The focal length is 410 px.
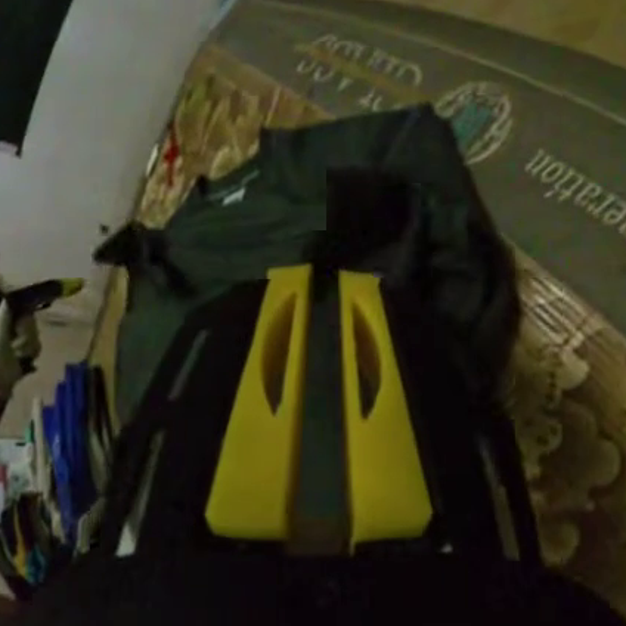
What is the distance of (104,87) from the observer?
1.886 meters

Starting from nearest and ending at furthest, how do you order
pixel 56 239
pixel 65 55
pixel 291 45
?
pixel 291 45
pixel 65 55
pixel 56 239

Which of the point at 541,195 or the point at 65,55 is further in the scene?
the point at 65,55

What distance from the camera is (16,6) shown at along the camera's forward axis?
138.6 cm

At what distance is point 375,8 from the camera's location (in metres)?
0.406

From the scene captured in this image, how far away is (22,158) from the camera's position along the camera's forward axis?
1897 millimetres

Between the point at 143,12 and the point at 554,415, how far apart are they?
2.425m

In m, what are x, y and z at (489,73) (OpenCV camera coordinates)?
(0.146, -0.198, 0.290)

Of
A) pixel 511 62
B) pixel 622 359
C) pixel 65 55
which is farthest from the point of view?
pixel 65 55

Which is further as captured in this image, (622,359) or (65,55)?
(65,55)

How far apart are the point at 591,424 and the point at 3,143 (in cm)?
263.1

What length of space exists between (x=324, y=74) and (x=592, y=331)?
1.308 feet

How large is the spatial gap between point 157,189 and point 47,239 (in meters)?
2.012

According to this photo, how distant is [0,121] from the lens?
5.617 feet

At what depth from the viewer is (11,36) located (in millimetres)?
1467

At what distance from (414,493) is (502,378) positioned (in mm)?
216

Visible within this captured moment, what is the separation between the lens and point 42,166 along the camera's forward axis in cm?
198.3

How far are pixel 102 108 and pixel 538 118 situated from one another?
2.367 m

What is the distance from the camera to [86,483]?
2.536ft

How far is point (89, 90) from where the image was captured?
1.856m

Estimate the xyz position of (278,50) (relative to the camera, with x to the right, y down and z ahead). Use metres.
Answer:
(-0.052, -0.372, 0.520)

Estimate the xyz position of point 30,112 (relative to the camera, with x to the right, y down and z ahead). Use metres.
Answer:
(-1.535, -1.047, 1.772)

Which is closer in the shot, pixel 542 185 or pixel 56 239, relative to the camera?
pixel 542 185
